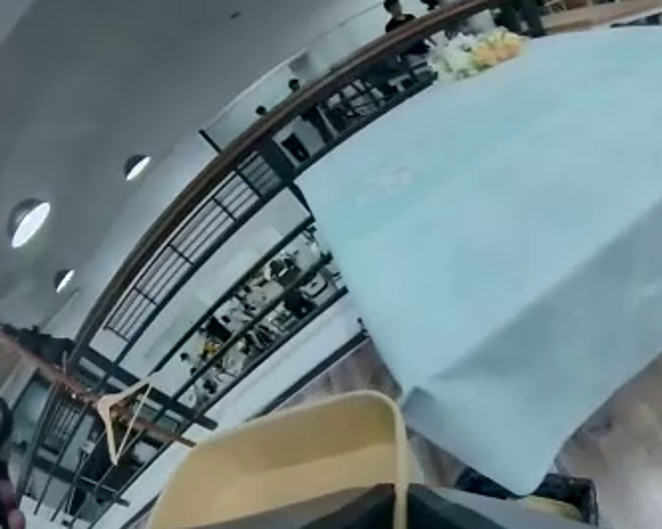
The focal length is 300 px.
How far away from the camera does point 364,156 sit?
698 mm

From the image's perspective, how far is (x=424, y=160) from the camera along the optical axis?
17.65 inches

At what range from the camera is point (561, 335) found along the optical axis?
0.173 m

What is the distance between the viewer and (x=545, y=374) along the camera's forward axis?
0.187m

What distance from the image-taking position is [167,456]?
1743 millimetres

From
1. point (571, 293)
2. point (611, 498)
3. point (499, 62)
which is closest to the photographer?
point (571, 293)

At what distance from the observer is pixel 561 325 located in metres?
0.170

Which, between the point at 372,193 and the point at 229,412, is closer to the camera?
the point at 372,193

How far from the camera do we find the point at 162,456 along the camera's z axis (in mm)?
1783

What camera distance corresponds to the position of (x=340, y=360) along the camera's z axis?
4.546 ft

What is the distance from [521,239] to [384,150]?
1.599 feet

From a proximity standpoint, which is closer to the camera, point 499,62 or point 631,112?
point 631,112

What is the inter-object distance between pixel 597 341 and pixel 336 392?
1.206m

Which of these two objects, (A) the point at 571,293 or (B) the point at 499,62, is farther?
(B) the point at 499,62

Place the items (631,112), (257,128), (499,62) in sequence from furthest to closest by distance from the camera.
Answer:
(257,128) > (499,62) > (631,112)

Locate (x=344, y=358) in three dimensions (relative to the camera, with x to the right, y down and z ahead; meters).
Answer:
(0.056, 0.440, 1.381)

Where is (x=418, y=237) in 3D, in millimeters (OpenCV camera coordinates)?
(85, -29, 295)

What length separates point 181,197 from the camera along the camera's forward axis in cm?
117.5

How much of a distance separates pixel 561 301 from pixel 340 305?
1441mm

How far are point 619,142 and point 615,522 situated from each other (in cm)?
79.7

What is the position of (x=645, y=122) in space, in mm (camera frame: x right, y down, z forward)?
(307, -175, 206)

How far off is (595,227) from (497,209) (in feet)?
0.302

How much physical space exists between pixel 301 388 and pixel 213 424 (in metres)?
0.656
